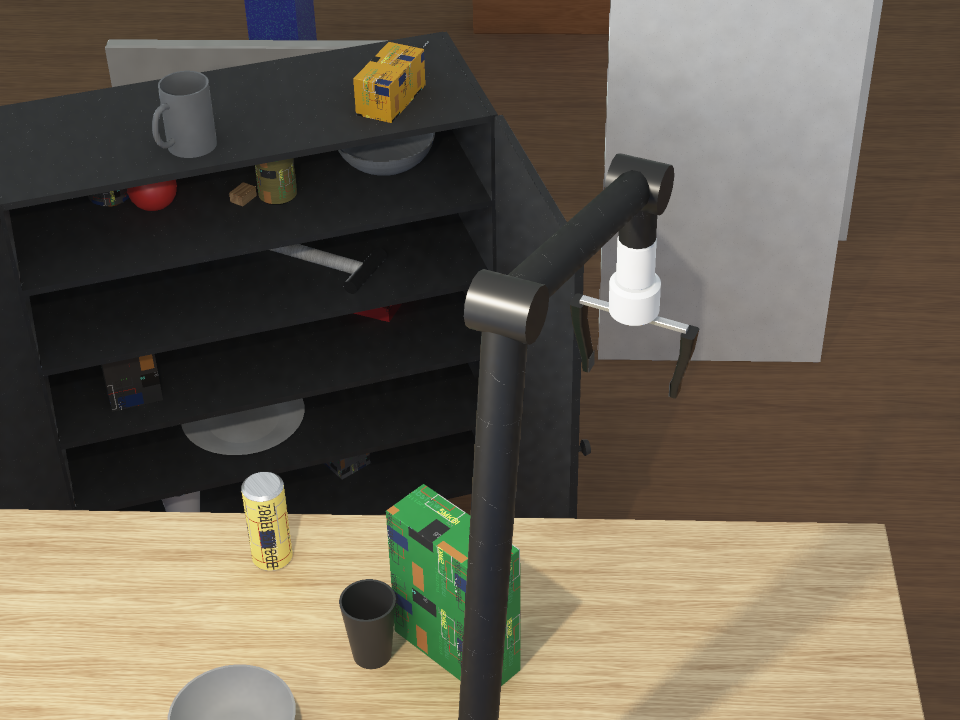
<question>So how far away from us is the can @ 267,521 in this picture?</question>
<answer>About 209 cm.</answer>
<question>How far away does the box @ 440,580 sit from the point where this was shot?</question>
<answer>About 192 cm.</answer>
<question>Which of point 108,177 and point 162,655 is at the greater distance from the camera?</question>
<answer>Point 108,177.</answer>
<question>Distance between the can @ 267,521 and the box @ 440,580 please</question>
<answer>About 28 cm.</answer>
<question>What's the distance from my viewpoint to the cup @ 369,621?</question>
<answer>About 195 cm.</answer>
